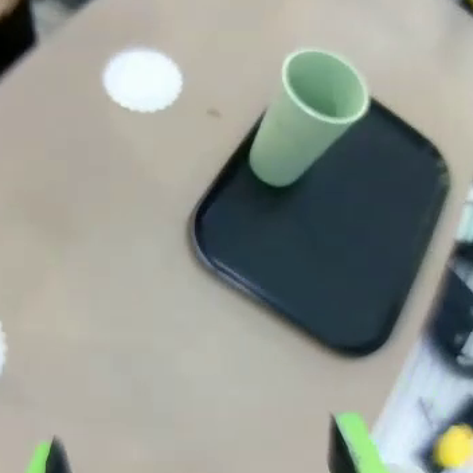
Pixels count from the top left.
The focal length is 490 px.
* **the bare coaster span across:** 10.3 centimeters.
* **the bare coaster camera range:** 58.9 centimeters.
